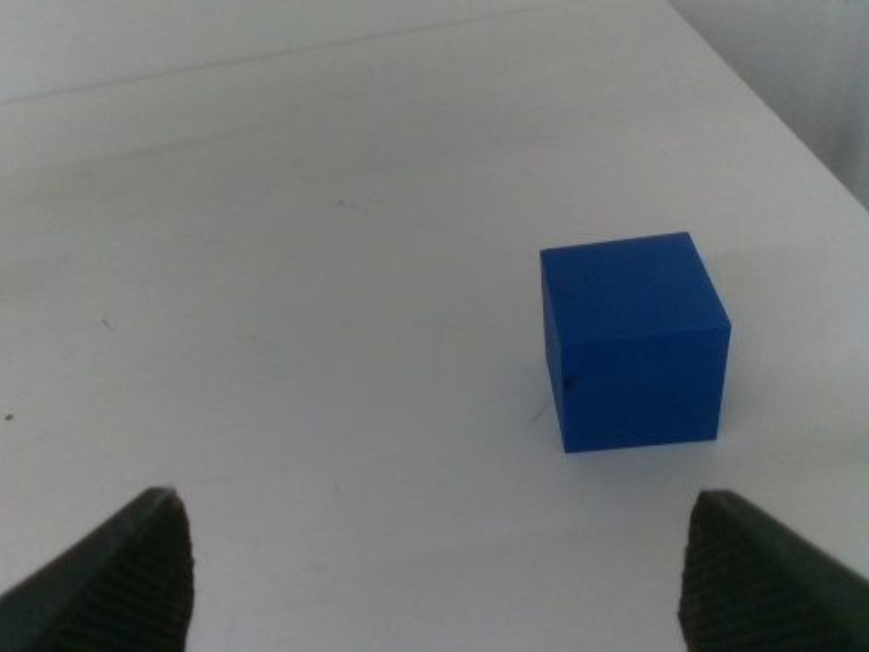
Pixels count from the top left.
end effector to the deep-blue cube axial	13.6 cm
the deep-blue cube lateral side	right
